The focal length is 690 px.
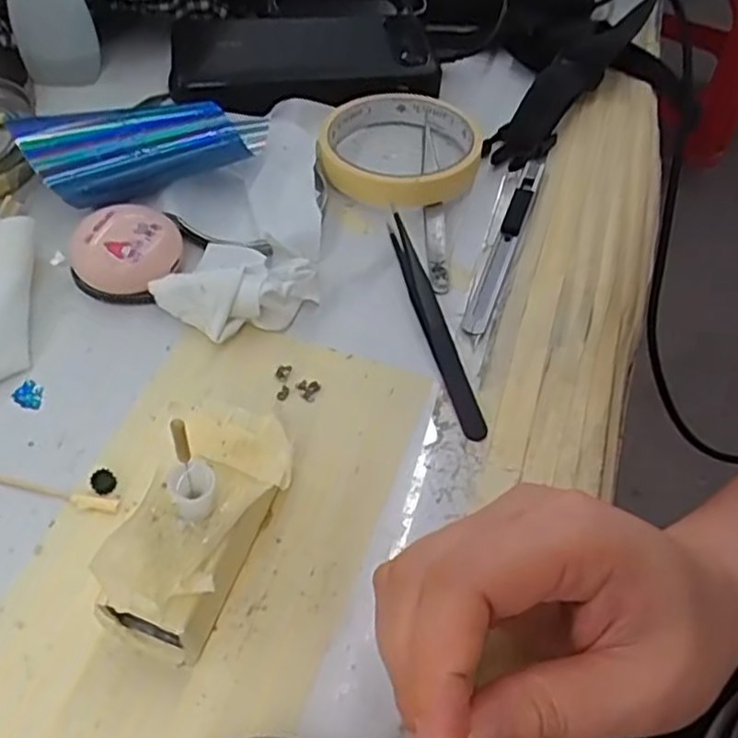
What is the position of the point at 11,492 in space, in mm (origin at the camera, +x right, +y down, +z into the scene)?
(-134, 47, 261)

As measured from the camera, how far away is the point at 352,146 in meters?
0.404

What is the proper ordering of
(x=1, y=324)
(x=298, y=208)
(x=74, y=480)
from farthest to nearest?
(x=298, y=208)
(x=1, y=324)
(x=74, y=480)

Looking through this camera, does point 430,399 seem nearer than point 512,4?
Yes

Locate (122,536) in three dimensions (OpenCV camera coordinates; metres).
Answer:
(-0.077, 0.052, 0.216)

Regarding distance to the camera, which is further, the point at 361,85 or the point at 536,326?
the point at 361,85

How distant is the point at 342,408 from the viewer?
29.5cm

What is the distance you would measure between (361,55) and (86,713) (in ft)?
1.194

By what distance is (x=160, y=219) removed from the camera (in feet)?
1.066

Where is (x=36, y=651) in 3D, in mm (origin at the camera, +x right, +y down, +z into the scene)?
(-110, 93, 229)

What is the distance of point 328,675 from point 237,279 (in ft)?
0.546

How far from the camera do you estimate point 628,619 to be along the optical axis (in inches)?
7.37

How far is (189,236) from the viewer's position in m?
0.341

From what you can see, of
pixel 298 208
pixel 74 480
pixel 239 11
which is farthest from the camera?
pixel 239 11

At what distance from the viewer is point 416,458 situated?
28.3 centimetres

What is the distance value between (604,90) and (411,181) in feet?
0.542

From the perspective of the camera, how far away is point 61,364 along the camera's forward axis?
0.299 metres

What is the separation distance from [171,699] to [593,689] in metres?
0.132

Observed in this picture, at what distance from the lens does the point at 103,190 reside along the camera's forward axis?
334 mm

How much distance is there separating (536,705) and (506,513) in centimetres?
4.8

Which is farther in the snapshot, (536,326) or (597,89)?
(597,89)

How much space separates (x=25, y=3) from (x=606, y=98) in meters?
0.342

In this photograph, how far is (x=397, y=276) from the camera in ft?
1.111
